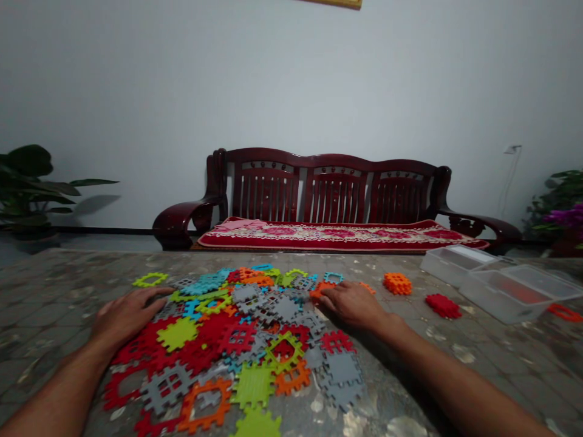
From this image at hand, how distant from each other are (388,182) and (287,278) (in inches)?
50.87

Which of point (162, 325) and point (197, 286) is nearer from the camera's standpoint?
point (162, 325)

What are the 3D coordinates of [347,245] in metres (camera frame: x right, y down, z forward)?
(0.291, 0.183, 0.957)

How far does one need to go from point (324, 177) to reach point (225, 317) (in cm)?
124.5

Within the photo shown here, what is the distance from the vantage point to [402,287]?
1.482 feet

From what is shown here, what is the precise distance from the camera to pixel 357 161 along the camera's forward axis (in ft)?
4.331

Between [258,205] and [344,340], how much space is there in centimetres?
115.7

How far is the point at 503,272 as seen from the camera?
0.449 meters

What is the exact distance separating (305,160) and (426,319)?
1251 millimetres

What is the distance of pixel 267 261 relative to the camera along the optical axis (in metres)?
0.594

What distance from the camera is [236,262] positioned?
58.6 cm

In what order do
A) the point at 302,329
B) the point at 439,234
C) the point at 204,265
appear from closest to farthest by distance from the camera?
the point at 302,329
the point at 204,265
the point at 439,234

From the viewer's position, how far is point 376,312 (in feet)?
1.054

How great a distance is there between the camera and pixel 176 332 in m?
0.337

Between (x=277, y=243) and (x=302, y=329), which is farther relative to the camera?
(x=277, y=243)

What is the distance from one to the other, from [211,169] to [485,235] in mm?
1781

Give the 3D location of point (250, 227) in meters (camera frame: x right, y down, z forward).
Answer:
(-0.249, 0.072, 1.235)

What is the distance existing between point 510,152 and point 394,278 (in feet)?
6.314

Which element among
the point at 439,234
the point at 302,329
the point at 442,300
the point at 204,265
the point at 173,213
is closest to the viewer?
the point at 302,329

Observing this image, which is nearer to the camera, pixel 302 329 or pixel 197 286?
pixel 302 329

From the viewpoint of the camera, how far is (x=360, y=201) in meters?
1.420

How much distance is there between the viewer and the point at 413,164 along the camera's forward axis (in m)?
1.348

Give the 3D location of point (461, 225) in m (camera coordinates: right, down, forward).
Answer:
(1.165, 0.062, 1.199)
